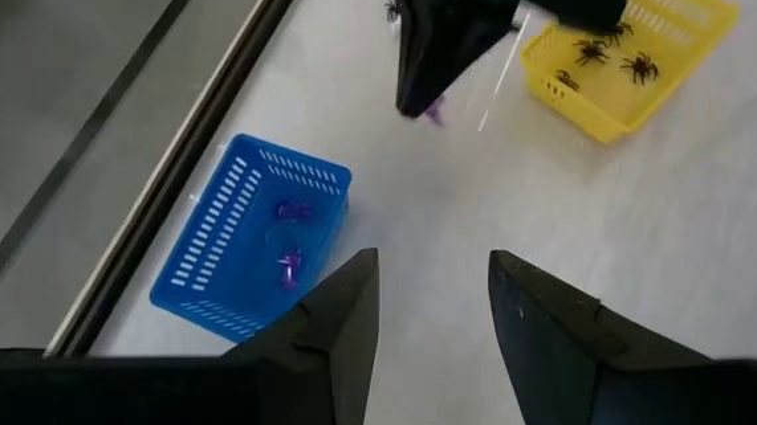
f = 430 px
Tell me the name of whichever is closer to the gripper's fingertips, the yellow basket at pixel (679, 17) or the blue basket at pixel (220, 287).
the blue basket
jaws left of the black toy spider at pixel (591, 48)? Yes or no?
yes
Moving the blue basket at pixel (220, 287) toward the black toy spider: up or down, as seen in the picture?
up
